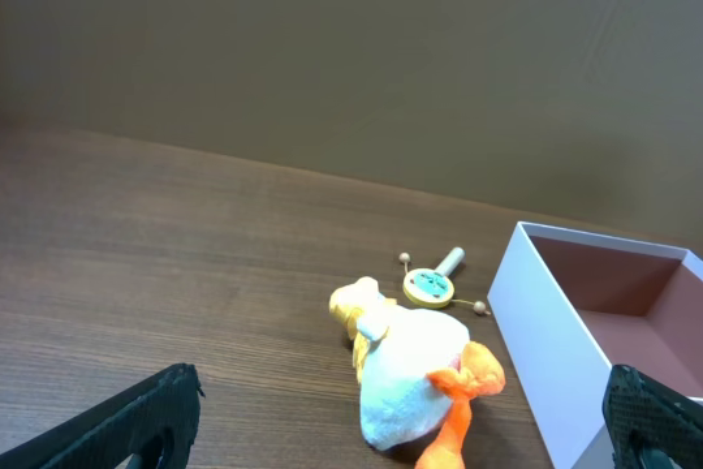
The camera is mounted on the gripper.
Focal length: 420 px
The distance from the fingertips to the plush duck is 5.8 in.
